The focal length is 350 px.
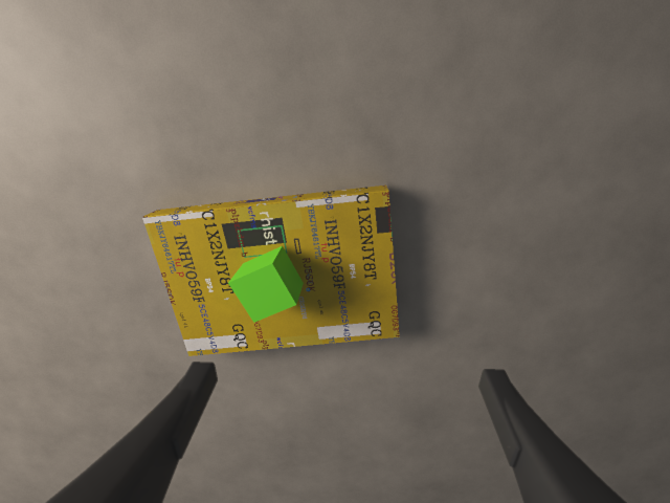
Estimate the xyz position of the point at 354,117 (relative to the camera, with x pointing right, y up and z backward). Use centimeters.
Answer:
(1.5, 9.5, -24.8)

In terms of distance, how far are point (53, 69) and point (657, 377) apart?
55.8 centimetres

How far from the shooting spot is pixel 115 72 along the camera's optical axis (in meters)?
0.248

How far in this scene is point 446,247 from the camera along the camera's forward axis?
10.93 inches

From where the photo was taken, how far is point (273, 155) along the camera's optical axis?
0.260 m

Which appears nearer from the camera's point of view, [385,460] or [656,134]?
[656,134]

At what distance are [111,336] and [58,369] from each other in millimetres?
69

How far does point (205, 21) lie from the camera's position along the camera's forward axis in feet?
0.764

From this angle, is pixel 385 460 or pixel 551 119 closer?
pixel 551 119

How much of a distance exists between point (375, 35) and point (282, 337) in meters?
0.235

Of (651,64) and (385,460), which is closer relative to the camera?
(651,64)

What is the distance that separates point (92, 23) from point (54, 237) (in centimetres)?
16.3

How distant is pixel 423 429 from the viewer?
34.7 cm

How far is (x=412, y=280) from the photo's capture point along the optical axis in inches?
11.40

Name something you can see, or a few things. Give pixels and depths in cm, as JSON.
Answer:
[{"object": "block", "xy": [267, 284], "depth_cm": 23.7}, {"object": "book", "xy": [318, 248], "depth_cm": 26.2}]

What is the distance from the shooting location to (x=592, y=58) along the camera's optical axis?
0.224 meters

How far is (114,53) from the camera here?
0.243 m

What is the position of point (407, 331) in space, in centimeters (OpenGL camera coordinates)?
(6.7, -7.3, -30.8)
